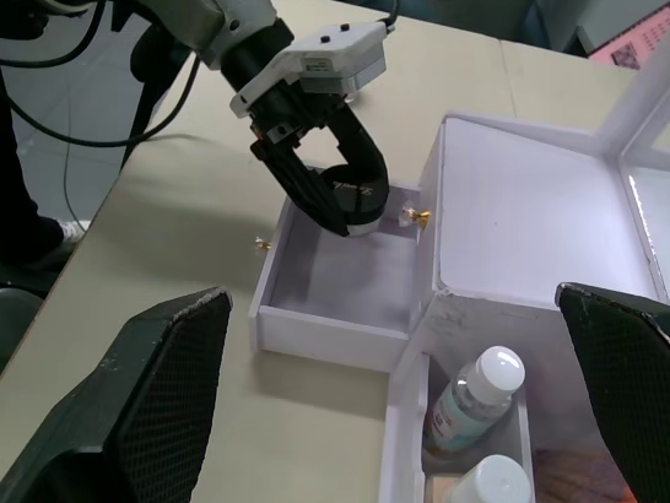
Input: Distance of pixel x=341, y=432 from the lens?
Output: about 29.1 centimetres
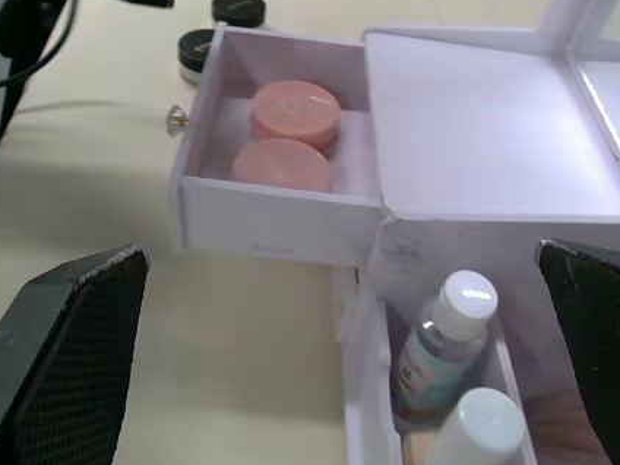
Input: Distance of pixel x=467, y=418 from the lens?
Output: about 19.2 centimetres
